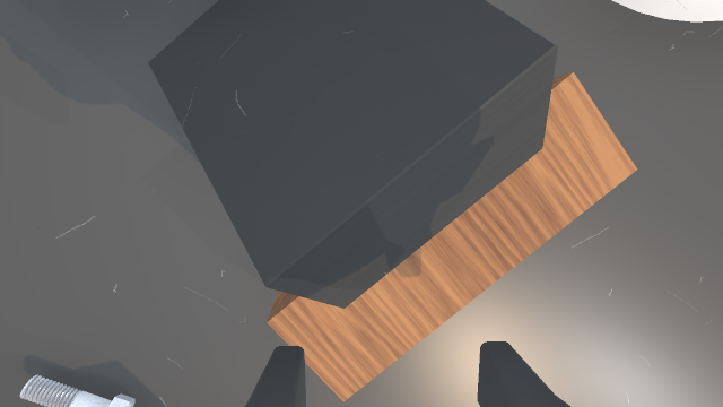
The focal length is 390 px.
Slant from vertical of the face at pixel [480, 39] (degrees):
51
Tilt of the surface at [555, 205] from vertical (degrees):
90
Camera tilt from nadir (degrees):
11
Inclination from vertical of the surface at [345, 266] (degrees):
39
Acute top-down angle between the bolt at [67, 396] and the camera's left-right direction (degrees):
26
